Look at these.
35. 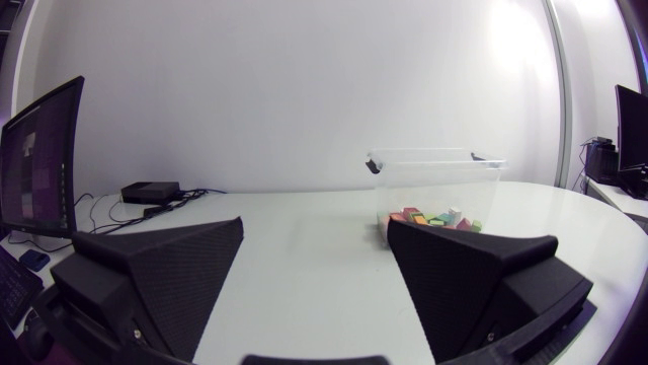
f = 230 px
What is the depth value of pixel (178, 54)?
708 millimeters
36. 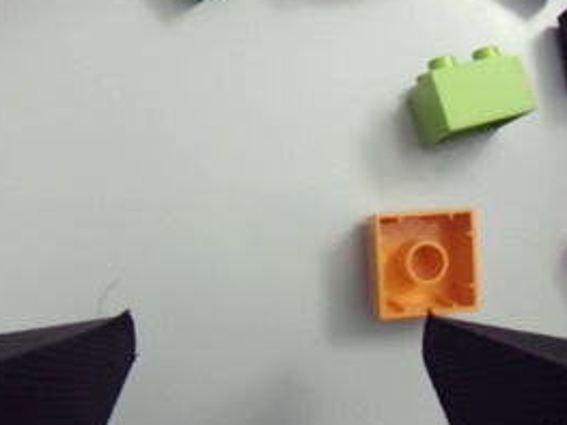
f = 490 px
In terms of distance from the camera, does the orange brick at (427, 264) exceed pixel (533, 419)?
yes
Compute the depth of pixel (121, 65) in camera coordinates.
168 millimeters
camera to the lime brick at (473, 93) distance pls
134 millimeters
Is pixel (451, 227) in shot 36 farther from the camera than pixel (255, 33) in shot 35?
no
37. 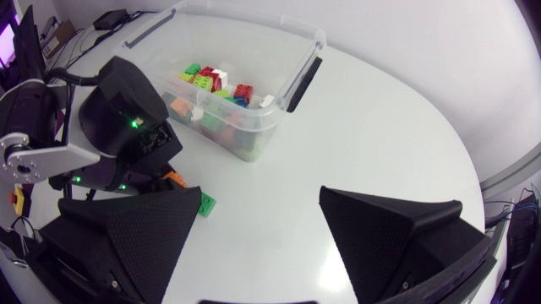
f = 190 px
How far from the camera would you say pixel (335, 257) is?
254 millimeters
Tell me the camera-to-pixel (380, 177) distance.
318 millimeters
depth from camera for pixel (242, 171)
317 millimeters
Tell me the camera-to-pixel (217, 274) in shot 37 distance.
239 millimeters
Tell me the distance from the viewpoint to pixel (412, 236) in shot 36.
154 millimeters
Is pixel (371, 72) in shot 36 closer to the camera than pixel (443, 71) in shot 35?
yes
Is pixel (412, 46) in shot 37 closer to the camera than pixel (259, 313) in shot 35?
no
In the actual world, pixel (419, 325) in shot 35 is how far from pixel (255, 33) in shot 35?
896 millimeters
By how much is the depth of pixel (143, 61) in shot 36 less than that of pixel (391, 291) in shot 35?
129 millimeters
